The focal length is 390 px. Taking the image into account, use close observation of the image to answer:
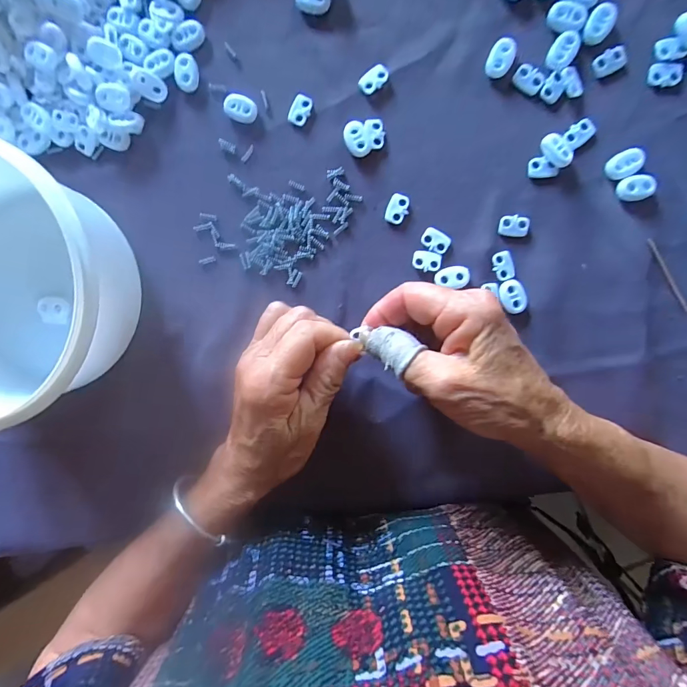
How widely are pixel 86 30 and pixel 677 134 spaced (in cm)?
38.5

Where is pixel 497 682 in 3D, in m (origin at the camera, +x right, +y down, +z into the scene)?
(0.063, 0.139, 0.161)

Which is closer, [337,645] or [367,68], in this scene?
[337,645]

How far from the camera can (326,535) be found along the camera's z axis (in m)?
0.259

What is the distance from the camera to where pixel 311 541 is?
25.1cm

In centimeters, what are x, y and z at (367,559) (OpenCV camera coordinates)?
(1.5, 13.5, 24.4)

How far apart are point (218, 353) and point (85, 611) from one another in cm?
19.0

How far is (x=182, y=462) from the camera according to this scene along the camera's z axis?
0.959 feet

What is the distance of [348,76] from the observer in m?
0.258

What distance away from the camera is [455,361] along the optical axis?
0.663ft

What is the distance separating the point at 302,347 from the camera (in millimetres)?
216

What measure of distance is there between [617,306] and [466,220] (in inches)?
4.49

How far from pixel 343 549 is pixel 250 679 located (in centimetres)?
9.1

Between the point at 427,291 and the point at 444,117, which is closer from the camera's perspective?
the point at 427,291

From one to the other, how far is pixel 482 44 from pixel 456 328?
19.0 centimetres

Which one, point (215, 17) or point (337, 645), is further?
point (215, 17)

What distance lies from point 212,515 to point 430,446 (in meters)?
0.155

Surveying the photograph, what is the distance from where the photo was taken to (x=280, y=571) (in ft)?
0.735

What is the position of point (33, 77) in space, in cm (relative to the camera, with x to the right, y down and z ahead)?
(-20.6, -17.7, 26.0)

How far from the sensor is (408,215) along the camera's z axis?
10.40 inches

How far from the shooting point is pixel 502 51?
244 mm
